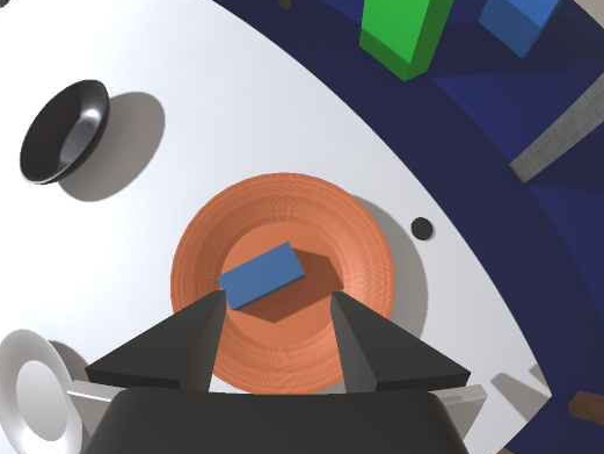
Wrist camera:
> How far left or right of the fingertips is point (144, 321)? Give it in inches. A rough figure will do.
left: 5 inches
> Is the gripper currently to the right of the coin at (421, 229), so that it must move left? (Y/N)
N
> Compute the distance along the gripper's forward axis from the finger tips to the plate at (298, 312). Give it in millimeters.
98 millimeters
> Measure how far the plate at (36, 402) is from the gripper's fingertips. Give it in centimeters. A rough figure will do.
35 centimeters
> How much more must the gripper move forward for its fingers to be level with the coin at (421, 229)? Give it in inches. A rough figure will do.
5 inches
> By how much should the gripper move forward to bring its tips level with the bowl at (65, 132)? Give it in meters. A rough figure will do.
0.25 meters
